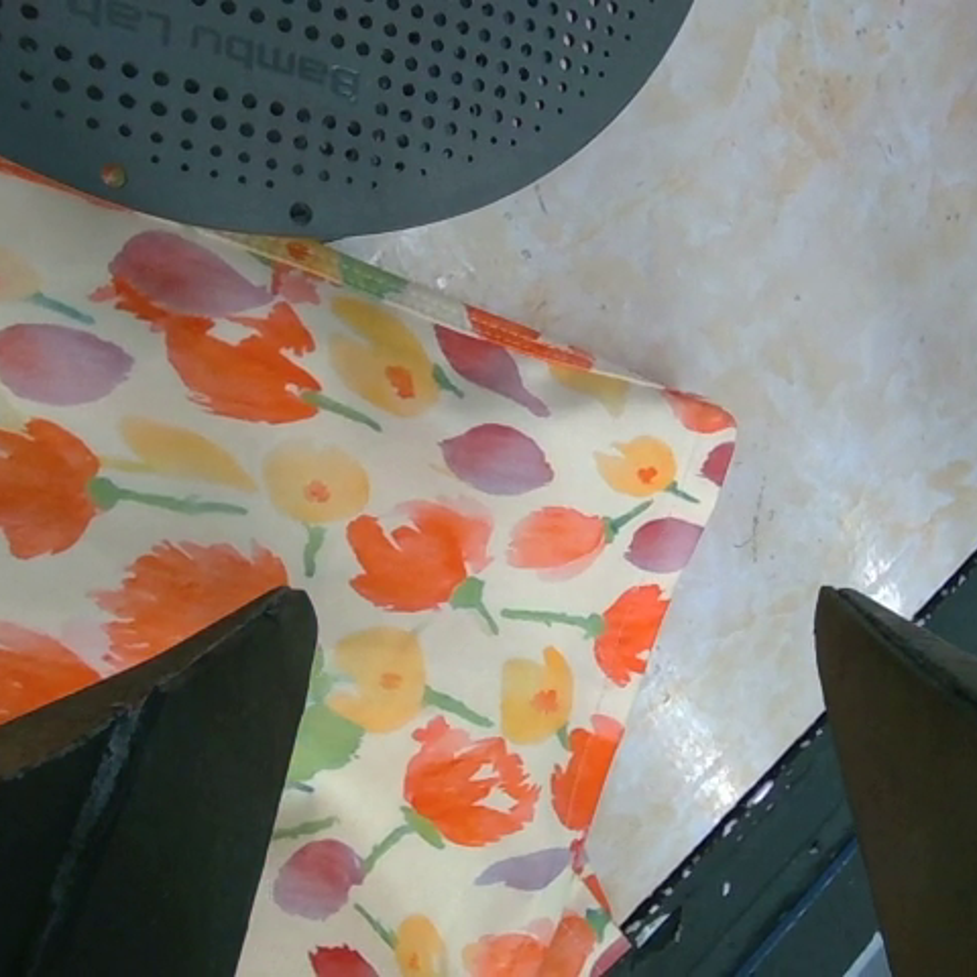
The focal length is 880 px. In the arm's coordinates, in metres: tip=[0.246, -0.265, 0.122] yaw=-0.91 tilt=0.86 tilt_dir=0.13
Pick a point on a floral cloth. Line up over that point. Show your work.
Floral cloth: pixel (70, 418)
Where the gripper would land: (374, 510)
Gap right in the image ≈ -0.070 m
Gap up in the image ≈ 0.026 m
Image right, in the arm's axes = (cos(yaw), sin(yaw)) = (cos(-0.91), sin(-0.91)) = (0.614, -0.790)
Image up, in the arm's axes = (-sin(yaw), cos(yaw)) = (0.790, 0.614)
Move = gap right × image right + gap up × image up = -0.070 × (0.614, -0.790) + 0.026 × (0.790, 0.614) = (-0.022, 0.071) m
Goal = tip + move = (0.246, -0.265) + (-0.022, 0.071) = (0.224, -0.194) m
Distance to move = √((-0.022)² + 0.071²) = 0.074 m
Lined up already (within 0.02 m)? 0.074 ≥ 0.02, so no
